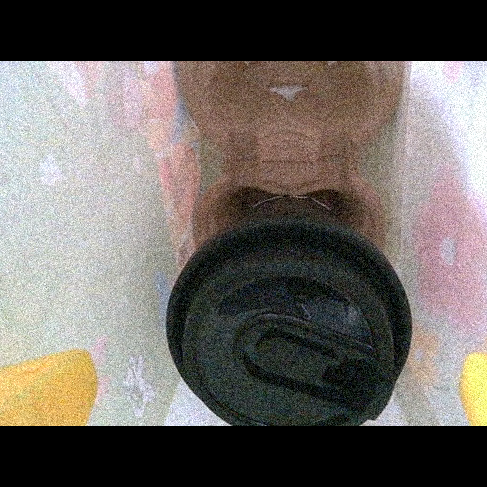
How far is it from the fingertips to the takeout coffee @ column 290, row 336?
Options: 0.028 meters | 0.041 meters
0.028 meters

